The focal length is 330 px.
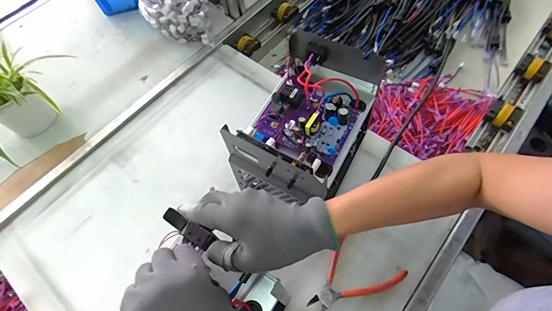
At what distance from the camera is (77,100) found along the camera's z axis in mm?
707

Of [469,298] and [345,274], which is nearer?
[345,274]

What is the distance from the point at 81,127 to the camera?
67.3cm

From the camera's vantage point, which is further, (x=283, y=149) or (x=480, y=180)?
(x=283, y=149)

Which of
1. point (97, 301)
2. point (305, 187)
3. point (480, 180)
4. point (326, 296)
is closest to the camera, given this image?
point (480, 180)

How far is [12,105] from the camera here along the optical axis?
0.621 m

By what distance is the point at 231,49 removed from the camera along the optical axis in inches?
29.55

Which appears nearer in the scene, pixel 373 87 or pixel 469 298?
pixel 373 87

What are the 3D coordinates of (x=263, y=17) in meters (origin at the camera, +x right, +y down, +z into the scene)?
(-0.031, -0.344, 0.817)

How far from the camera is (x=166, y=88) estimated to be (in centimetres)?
72.7

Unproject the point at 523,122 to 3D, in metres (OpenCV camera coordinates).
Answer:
(0.442, -0.059, 0.581)

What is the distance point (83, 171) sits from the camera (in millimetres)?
634

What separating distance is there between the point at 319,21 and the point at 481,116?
43.5 centimetres

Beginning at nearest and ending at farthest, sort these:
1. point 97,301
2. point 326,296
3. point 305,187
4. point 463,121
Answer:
point 305,187
point 326,296
point 97,301
point 463,121

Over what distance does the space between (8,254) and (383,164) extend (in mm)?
665

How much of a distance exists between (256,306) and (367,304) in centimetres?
18.8

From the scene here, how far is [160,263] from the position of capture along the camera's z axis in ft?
1.026

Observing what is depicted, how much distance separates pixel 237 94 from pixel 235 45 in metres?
0.181

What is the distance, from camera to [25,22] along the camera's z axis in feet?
2.782

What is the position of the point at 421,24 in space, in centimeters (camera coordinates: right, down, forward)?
(35.3, -31.9, 78.6)

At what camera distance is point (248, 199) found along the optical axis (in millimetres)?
337

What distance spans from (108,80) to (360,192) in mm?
633

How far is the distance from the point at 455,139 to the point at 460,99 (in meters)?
0.097
